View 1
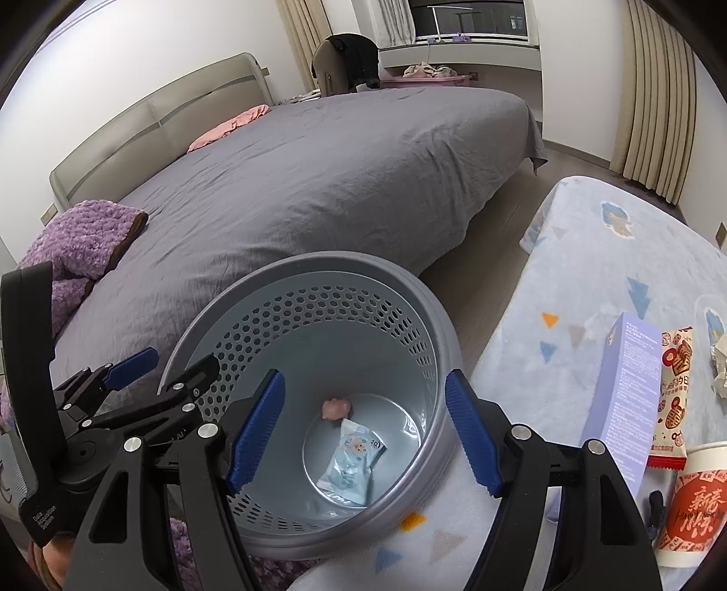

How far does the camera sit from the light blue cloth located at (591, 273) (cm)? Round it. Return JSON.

{"result_cm": 20}

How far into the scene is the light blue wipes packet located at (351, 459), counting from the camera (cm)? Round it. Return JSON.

{"result_cm": 35}

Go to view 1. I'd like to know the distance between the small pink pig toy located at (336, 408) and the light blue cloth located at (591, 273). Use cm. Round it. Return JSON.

{"result_cm": 38}

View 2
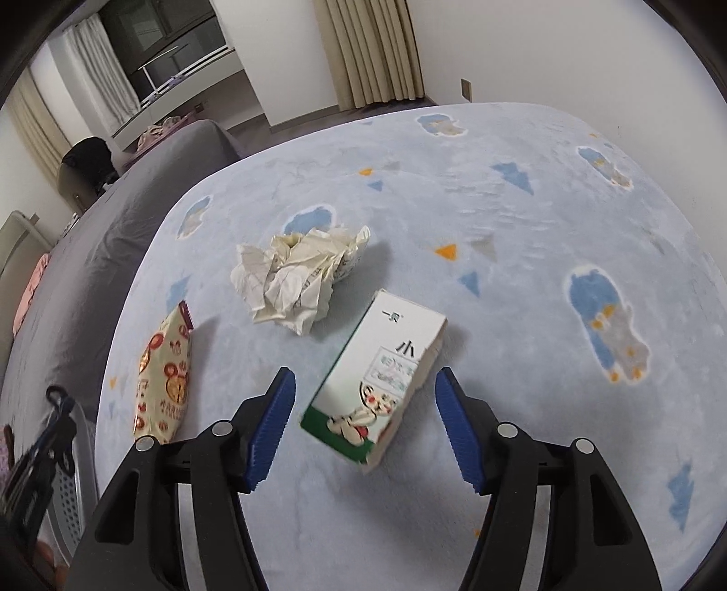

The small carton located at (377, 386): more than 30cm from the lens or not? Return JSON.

{"result": false}

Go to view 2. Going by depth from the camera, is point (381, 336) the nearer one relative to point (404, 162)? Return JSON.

{"result": true}

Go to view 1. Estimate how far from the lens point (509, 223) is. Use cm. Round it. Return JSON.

{"result_cm": 95}

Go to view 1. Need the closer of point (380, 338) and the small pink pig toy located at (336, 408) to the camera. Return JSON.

{"result": "point (380, 338)"}

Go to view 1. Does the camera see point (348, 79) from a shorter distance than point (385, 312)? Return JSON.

{"result": false}

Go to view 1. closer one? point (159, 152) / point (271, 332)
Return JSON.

{"result": "point (271, 332)"}

